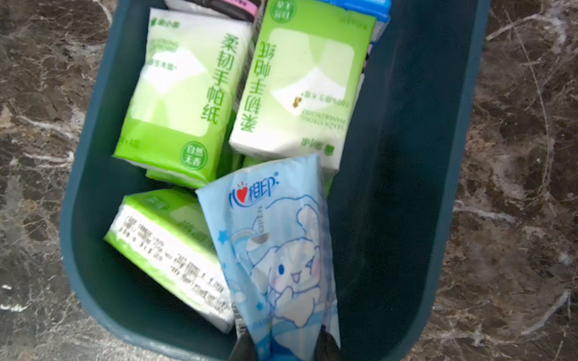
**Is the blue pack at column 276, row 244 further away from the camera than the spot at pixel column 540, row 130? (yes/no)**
no

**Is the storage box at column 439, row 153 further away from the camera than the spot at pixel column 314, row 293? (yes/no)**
yes

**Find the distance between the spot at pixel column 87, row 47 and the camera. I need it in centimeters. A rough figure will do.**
approximately 19 cm

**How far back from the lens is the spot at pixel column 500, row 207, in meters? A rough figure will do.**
approximately 0.19 m

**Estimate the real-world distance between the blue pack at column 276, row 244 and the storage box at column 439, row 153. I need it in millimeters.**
approximately 88 mm

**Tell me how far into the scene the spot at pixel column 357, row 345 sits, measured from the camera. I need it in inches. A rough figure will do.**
approximately 5 in

